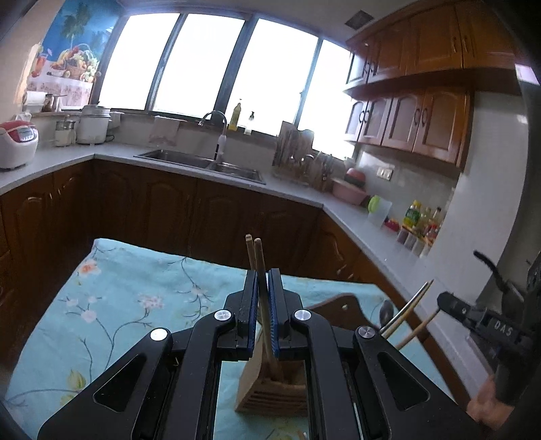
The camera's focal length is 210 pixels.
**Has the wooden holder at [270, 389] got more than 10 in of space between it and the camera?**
no

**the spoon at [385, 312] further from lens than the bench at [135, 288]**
no

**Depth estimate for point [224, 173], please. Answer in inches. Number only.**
46.0

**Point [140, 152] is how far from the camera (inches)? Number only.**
45.4

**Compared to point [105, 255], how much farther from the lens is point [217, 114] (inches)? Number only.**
42.6

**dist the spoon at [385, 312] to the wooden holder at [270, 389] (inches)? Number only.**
6.2

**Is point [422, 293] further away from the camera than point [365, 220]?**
no

